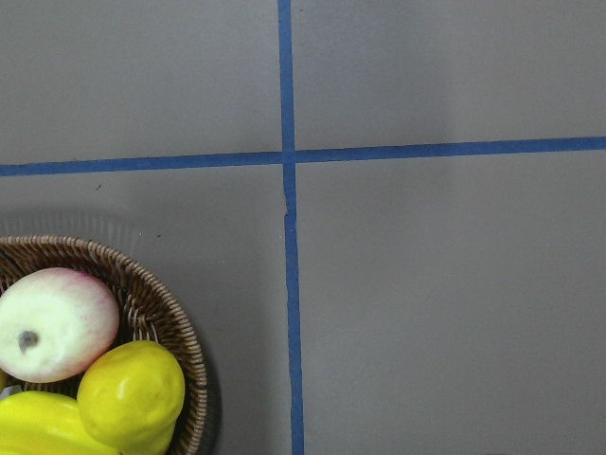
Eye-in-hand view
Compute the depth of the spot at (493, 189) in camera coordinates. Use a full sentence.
The spot at (493, 189) appears at a camera distance of 346 mm.
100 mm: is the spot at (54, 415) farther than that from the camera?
Yes
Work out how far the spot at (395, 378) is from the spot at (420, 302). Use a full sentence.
Between the spot at (395, 378) and the spot at (420, 302), the distance is 65 mm.
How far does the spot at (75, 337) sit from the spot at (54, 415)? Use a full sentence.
In the real scene, the spot at (54, 415) and the spot at (75, 337) are separated by 67 mm, point to point.
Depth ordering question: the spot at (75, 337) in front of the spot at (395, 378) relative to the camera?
Yes
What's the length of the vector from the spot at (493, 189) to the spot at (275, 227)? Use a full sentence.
The spot at (493, 189) and the spot at (275, 227) sit about 177 mm from each other.
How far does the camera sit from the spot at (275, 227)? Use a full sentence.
Along the camera's viewing axis, the spot at (275, 227) is 357 mm out.
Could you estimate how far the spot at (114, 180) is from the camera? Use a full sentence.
The spot at (114, 180) sits 363 mm from the camera.
